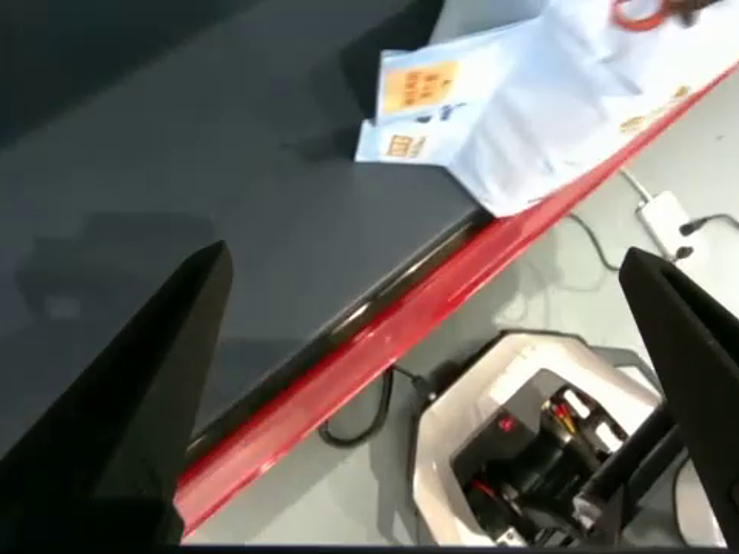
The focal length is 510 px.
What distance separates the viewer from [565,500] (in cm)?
102.2

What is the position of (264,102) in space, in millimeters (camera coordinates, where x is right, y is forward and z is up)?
(-48, 233, 79)

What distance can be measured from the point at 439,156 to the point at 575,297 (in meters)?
1.050

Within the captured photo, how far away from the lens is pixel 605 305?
1180 mm

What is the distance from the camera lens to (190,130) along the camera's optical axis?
0.227 metres

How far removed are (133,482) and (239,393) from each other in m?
0.134

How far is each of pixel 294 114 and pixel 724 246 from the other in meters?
1.378

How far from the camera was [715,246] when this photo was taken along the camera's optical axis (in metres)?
1.245

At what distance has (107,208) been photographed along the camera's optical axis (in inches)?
8.62

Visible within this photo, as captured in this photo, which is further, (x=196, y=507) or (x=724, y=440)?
(x=196, y=507)

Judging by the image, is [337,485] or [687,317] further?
[337,485]

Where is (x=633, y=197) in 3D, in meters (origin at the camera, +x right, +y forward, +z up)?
(0.646, 1.225, 0.195)

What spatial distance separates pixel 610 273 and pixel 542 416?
1.312ft

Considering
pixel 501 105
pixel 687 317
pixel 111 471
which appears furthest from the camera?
pixel 501 105

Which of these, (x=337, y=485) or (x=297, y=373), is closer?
(x=297, y=373)

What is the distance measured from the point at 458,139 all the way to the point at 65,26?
18.0 cm

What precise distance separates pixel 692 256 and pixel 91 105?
1.363 metres

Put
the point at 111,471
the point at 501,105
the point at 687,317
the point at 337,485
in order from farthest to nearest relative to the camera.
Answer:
1. the point at 337,485
2. the point at 501,105
3. the point at 687,317
4. the point at 111,471

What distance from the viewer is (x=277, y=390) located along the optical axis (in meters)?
0.213

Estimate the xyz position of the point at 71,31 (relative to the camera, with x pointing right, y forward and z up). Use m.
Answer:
(-0.132, 0.231, 0.109)

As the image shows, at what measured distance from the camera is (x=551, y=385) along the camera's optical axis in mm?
1040

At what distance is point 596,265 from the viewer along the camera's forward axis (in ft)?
3.882

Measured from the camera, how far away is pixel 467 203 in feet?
0.759
